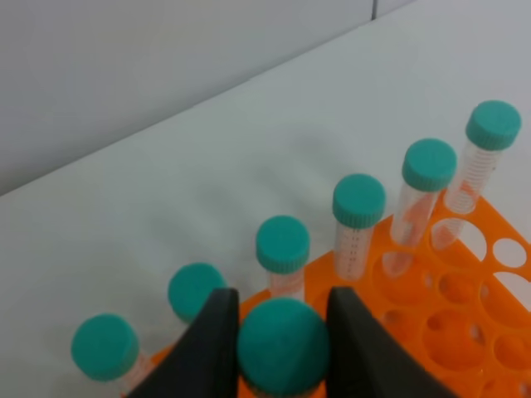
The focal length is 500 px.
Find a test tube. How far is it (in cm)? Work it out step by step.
Pixel: (283, 236)
Edges: (257, 258), (307, 258)
Span in pixels = 307 - 257 = 50 px
Actual span ~ 2.0 cm
Depth = focal length * actual span / span in pixels = 500 * 2.0 / 50 = 20.0 cm
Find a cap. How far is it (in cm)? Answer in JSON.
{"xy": [105, 348], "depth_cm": 17.6}
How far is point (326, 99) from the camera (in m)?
0.42
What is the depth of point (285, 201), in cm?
36.8
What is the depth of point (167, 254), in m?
0.34
